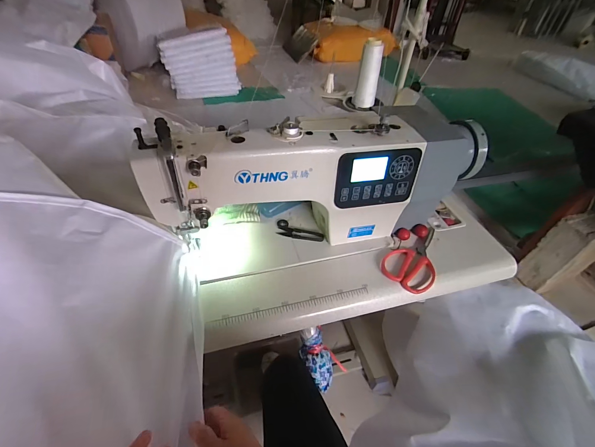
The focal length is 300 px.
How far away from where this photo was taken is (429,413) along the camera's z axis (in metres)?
0.680

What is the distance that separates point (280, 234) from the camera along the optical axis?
641 mm

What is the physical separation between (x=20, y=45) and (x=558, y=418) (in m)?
2.019

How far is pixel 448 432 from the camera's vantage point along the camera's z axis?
24.67 inches

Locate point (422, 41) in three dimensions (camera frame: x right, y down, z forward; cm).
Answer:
(29.3, -42.7, 72.1)

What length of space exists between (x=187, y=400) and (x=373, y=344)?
0.860 metres

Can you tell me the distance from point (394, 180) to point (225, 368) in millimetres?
912

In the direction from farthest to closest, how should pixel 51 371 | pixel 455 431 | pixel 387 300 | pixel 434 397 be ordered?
pixel 434 397, pixel 455 431, pixel 387 300, pixel 51 371

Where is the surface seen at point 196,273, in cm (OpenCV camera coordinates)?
(-18.3, 9.2, 54.5)

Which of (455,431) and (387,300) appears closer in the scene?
(387,300)

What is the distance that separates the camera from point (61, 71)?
1238mm

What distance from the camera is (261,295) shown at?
532 millimetres

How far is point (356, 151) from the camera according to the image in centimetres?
47.9

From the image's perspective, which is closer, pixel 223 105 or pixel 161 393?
pixel 161 393

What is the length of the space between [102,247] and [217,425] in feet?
1.037

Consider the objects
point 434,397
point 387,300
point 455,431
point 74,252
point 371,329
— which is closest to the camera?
point 74,252

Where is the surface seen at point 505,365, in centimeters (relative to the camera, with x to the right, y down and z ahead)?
(48.0, 32.7, 68.2)

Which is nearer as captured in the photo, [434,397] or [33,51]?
[434,397]

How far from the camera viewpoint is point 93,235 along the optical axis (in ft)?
1.540

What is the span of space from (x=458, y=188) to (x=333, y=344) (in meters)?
1.247

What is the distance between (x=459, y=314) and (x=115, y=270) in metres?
0.801

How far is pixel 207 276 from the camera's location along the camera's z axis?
54.5 centimetres

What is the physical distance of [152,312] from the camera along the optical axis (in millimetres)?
467
